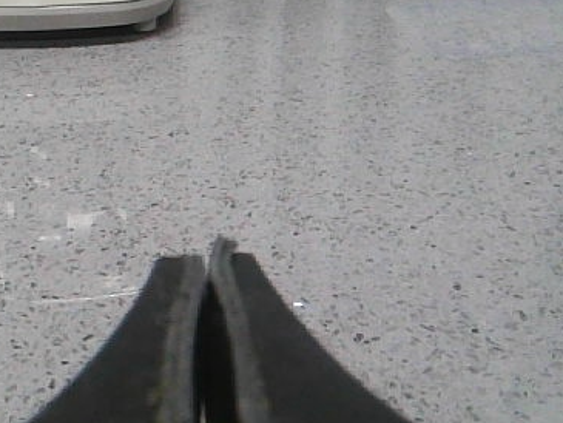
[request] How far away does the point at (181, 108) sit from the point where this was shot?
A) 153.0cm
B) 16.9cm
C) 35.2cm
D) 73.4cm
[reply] C) 35.2cm
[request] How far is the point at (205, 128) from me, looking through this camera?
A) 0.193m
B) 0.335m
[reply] B) 0.335m
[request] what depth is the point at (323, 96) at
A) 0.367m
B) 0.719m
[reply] A) 0.367m
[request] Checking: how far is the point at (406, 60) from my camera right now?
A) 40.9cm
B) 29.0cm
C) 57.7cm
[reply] A) 40.9cm
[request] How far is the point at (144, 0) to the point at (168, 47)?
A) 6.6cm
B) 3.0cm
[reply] B) 3.0cm
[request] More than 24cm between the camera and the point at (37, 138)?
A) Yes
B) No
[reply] A) Yes
